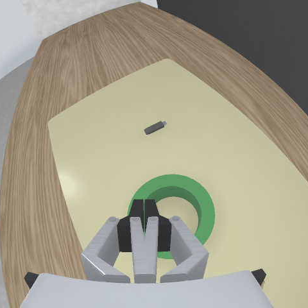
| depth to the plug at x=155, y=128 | 13.3 in |
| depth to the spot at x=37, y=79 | 22.6 in |
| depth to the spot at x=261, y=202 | 9.6 in |
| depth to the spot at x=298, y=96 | 16.7 in |
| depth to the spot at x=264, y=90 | 14.1 in |
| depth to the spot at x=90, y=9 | 36.0 in |
